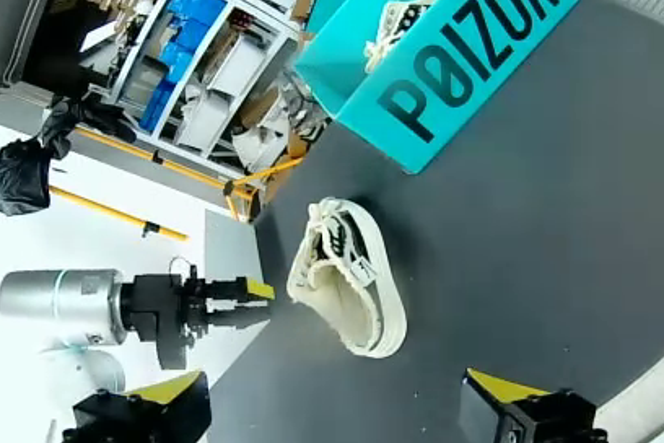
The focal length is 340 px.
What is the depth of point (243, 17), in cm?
183.0
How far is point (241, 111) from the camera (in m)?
2.595
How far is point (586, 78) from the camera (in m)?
0.286
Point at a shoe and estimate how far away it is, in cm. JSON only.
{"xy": [342, 277], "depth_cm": 42.1}
